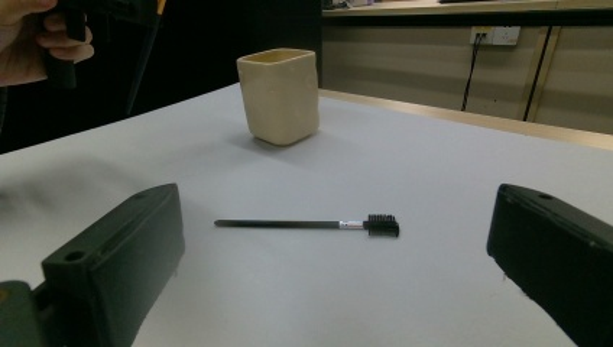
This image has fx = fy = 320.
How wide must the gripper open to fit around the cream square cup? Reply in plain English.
roughly 3.9 inches
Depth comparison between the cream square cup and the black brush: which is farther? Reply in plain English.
I'd go with the cream square cup.
